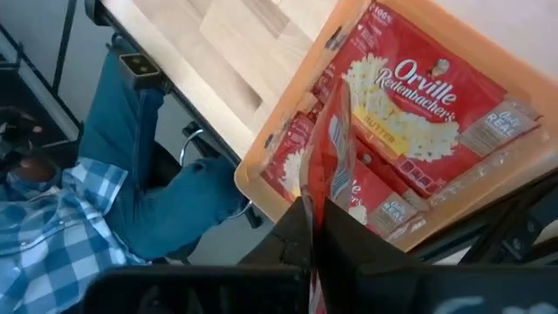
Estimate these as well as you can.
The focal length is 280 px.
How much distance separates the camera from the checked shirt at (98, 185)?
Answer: Roughly 84.4 centimetres from the viewpoint.
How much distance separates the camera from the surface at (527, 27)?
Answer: Roughly 22.1 centimetres from the viewpoint.
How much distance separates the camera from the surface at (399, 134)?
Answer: Roughly 24.3 centimetres from the viewpoint.
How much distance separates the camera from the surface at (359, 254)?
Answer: Roughly 6.2 centimetres from the viewpoint.
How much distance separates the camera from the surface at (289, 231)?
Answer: Roughly 7.4 centimetres from the viewpoint.
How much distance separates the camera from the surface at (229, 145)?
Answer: Roughly 40.7 centimetres from the viewpoint.
